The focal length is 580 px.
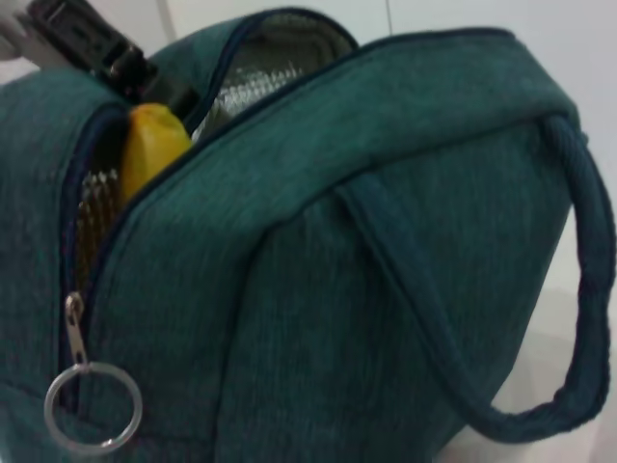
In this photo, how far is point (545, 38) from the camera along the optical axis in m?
0.438

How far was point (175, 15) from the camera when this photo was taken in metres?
1.054

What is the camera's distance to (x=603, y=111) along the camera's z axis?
421mm

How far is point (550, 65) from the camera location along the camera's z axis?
1.449 ft

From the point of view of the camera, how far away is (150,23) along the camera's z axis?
1157 millimetres

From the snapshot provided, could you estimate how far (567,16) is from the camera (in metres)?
0.418
